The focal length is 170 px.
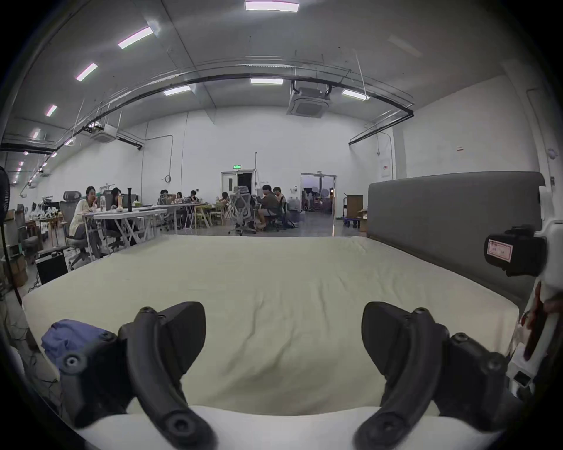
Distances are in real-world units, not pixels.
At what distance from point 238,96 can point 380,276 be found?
7.840 metres

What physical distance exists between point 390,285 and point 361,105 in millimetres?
8160

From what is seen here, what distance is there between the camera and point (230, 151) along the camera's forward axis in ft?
21.887

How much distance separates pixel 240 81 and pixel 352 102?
4733 mm

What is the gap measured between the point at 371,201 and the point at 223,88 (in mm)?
6940

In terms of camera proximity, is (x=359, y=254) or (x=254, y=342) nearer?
(x=254, y=342)

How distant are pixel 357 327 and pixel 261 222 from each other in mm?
4334

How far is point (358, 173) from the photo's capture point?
7.398 metres

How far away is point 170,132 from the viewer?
6119 millimetres

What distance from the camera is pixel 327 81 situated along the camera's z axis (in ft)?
9.394

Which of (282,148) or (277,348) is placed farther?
(282,148)

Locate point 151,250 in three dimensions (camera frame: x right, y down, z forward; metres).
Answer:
(-0.894, 0.169, 0.908)

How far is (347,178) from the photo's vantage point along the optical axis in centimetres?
738.9

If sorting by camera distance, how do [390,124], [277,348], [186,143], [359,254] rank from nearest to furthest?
[277,348] < [359,254] < [390,124] < [186,143]

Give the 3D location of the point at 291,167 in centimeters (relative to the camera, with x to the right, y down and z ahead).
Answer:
(41.5, -257.4, 708.2)

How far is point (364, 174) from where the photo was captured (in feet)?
24.342

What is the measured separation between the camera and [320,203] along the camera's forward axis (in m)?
7.820

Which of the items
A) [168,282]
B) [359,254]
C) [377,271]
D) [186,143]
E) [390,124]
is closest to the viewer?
[168,282]

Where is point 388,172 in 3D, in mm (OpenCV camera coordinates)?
(5053, -2524, 6619)

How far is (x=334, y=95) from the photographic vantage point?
5.288m

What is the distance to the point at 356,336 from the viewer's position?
322 millimetres

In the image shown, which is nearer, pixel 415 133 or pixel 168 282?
pixel 168 282

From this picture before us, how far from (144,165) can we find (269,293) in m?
9.479
